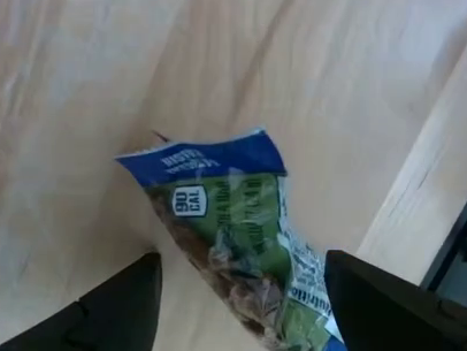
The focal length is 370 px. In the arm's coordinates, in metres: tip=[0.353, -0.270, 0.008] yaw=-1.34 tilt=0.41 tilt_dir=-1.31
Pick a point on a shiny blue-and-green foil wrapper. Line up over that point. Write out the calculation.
Shiny blue-and-green foil wrapper: pixel (244, 258)
Going straight down, the gripper lands at: (241, 262)
Offset right in the image ≈ -0.005 m
Offset up in the image ≈ 0.006 m
Image right, in the arm's axes = (cos(yaw), sin(yaw)) = (cos(-1.34), sin(-1.34)) = (0.229, -0.973)
Image up, in the arm's axes = (-sin(yaw), cos(yaw)) = (0.973, 0.229)
Move = offset right * image right + offset up * image up = -0.005 * (0.229, -0.973) + 0.006 * (0.973, 0.229) = (0.005, 0.006) m
Target = tip + move = (0.353, -0.270) + (0.005, 0.006) = (0.358, -0.264) m
Length of the move = sqrt(0.005^2 + 0.006^2) = 0.008 m
Lined up before the move (within 0.02 m)? 0.008 < 0.02, so yes
